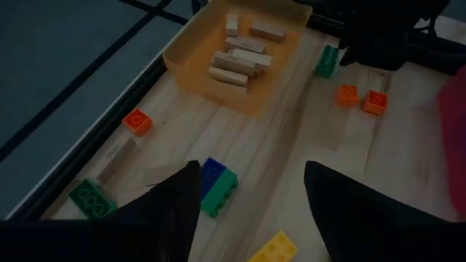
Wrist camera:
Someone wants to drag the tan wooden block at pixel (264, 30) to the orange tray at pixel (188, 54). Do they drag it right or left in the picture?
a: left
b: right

a

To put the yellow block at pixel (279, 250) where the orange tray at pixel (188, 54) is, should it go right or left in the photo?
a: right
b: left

b

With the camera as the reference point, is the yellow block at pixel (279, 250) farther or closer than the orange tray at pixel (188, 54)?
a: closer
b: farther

a

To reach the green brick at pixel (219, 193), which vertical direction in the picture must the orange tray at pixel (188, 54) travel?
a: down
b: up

a

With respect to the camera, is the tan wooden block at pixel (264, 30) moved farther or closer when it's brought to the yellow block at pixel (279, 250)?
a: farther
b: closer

b

